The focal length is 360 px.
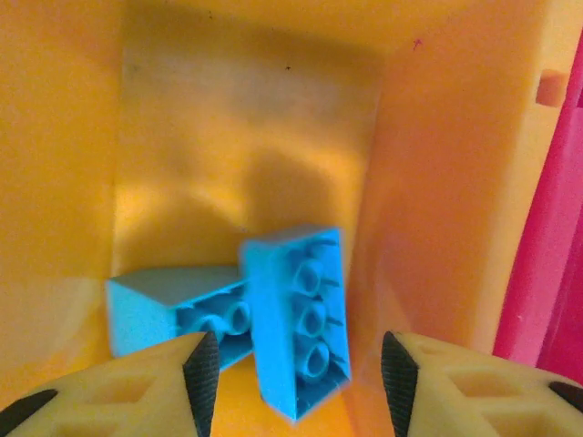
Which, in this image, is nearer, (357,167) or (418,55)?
(418,55)

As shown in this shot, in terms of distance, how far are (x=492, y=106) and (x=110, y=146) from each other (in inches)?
4.64

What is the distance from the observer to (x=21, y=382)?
0.286 ft

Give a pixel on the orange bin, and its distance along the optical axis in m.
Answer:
[247,137], 0.137 m

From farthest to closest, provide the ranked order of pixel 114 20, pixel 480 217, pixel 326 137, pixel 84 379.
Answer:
pixel 326 137, pixel 114 20, pixel 480 217, pixel 84 379

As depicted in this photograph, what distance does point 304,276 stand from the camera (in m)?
0.123

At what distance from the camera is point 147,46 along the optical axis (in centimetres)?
12.3

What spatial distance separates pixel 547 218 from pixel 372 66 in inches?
3.49

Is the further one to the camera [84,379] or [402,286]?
[402,286]

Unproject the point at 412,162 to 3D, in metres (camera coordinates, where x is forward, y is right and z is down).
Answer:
(0.118, 0.039, -0.019)

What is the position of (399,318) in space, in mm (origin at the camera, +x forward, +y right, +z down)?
(120, 35, 34)

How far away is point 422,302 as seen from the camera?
108mm

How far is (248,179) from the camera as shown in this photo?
5.53 inches

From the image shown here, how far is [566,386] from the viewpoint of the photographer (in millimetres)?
62

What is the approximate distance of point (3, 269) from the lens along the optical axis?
76 millimetres

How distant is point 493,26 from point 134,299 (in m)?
0.133

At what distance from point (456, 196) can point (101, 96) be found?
0.112 m

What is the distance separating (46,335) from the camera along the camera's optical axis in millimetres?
96
